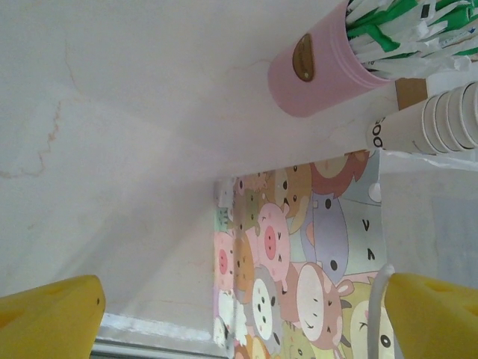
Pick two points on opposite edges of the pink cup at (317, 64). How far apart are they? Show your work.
Physical span ≈ 9.2 cm
Opposite edges: (303, 37), (338, 103)
Apparent span = √((338 − 303)² + (103 − 37)²) = 75 px
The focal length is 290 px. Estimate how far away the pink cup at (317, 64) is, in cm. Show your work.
Depth = focal length × physical span / apparent span = 290 × 9.2 / 75 = 35.6 cm
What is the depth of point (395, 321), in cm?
8.9
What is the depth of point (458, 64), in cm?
26.5
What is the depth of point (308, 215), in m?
0.194
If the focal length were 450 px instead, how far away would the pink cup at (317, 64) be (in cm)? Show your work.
Depth = focal length × physical span / apparent span = 450 × 9.2 / 75 = 55.2 cm
